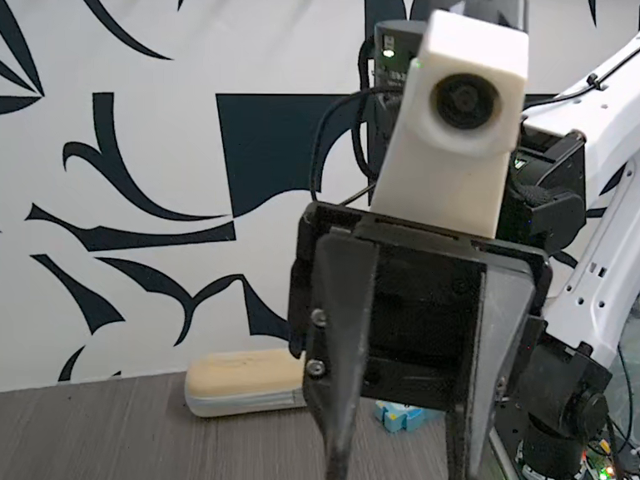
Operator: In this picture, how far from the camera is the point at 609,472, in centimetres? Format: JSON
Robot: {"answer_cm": 49.3}
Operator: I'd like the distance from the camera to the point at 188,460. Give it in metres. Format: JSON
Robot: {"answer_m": 0.581}
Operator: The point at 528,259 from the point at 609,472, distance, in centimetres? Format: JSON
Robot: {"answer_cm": 41.0}
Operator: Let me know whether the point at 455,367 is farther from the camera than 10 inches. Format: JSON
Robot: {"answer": false}
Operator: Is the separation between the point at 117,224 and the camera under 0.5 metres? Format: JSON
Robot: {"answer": false}
